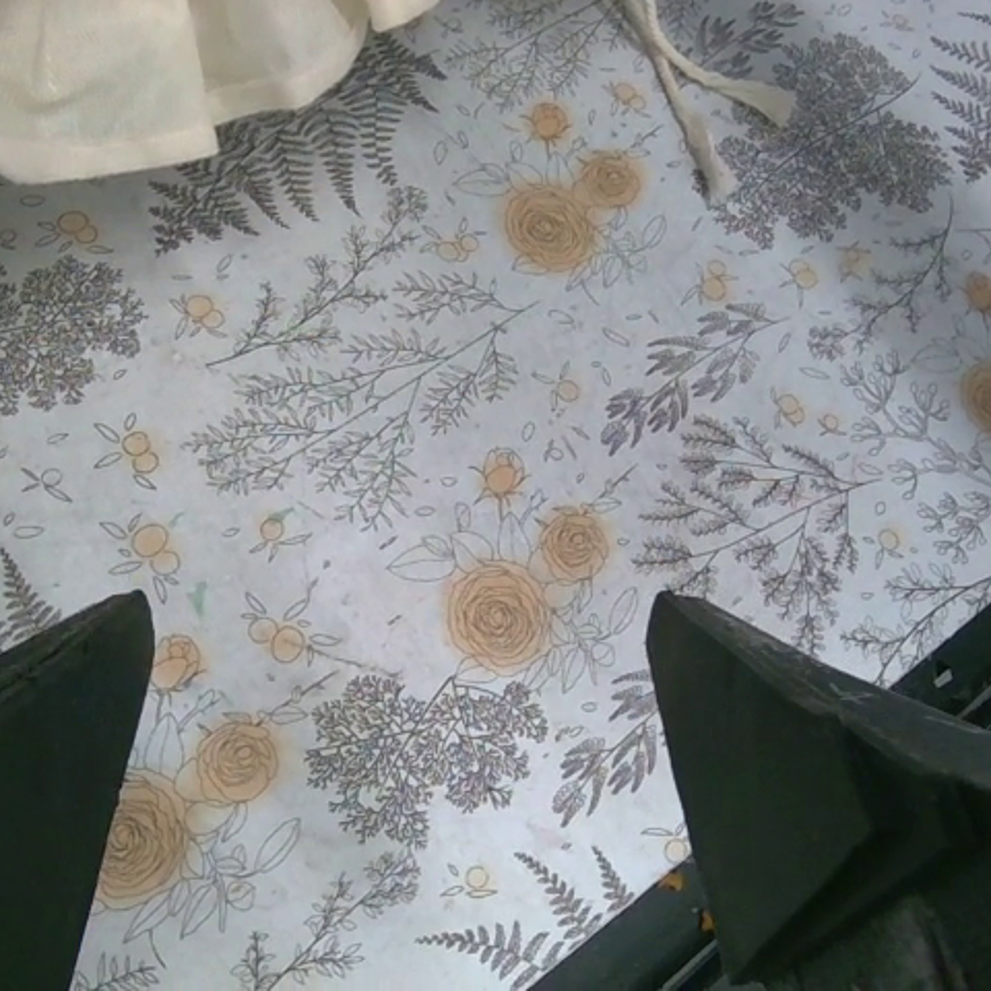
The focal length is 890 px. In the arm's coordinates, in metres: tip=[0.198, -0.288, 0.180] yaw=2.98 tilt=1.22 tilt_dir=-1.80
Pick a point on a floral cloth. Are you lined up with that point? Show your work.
Floral cloth: at (380, 382)
Spot straight below the gripper: (313, 718)
Offset right in the image ≈ 0.021 m
Offset up in the image ≈ 0.128 m
Image right, in the arm's axes = (cos(yaw), sin(yaw)) = (cos(2.98), sin(2.98)) = (-0.987, 0.161)
Image up, in the arm's axes = (-sin(yaw), cos(yaw)) = (-0.161, -0.987)
Move = offset right · image right + offset up · image up = 0.021 · (-0.987, 0.161) + 0.128 · (-0.161, -0.987) = (-0.041, -0.123) m
Target = tip + move = (0.198, -0.288) + (-0.041, -0.123) = (0.157, -0.411) m
Length of the move = √((-0.041)² + (-0.123)²) = 0.130 m
Lined up (within 0.02 m)? 0.130 ≥ 0.02, so no
